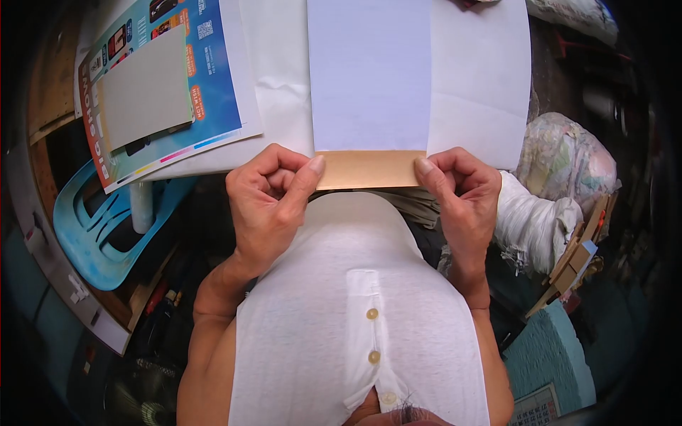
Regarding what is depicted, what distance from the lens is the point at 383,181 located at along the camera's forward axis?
7.89 inches

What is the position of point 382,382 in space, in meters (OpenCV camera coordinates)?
(0.039, 0.142, 0.130)

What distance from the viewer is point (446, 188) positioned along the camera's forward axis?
0.581ft

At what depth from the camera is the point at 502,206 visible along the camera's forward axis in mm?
998

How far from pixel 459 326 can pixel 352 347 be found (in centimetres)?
11.9

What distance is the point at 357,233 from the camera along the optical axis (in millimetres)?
309

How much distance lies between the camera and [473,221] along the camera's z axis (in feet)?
0.549

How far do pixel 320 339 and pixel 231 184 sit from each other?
15.5cm

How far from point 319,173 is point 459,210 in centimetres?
12.7

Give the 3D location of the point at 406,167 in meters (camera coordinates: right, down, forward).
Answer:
(0.069, -0.037, 0.199)

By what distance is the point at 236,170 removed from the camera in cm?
17.1

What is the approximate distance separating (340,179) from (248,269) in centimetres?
12.7

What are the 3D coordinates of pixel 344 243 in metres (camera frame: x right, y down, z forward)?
(0.014, 0.049, 0.288)

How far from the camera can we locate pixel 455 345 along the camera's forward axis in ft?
0.518

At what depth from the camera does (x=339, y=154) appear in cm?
19.4

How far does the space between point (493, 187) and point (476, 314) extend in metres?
0.242

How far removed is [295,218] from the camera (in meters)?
0.176

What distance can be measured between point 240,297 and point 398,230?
27.3 cm
